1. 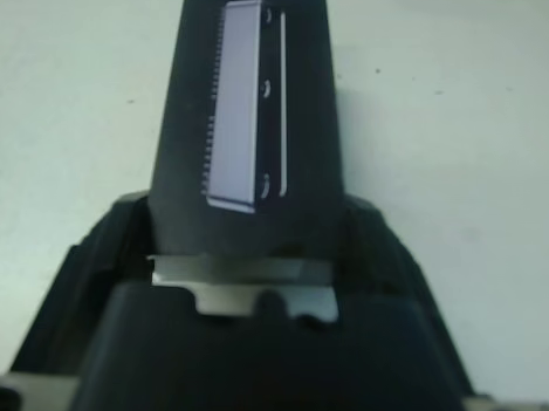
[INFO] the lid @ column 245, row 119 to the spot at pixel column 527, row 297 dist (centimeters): 12.3
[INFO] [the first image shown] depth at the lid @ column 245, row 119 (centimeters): 11.0
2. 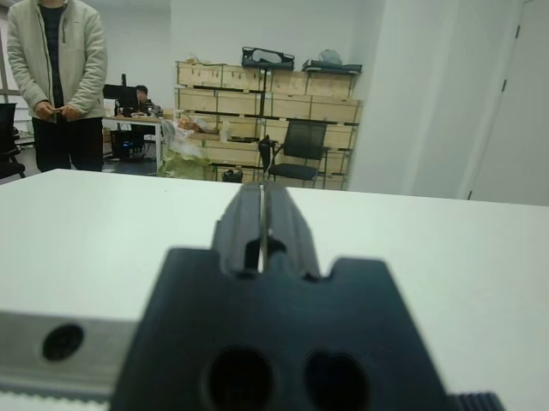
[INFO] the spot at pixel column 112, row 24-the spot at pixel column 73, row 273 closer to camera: spot at pixel column 73, row 273
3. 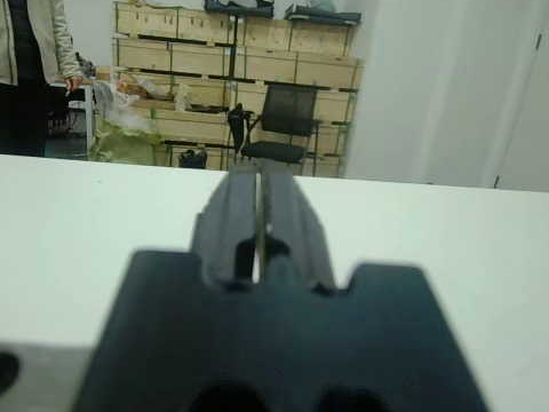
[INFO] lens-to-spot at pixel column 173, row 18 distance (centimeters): 254.3
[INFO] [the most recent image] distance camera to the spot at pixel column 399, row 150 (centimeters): 270.1
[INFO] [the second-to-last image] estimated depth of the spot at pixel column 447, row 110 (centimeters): 223.7
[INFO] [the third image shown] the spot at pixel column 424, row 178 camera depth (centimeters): 274.8
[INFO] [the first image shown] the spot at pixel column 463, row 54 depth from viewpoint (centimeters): 19.5
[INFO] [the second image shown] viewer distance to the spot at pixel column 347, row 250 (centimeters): 33.7
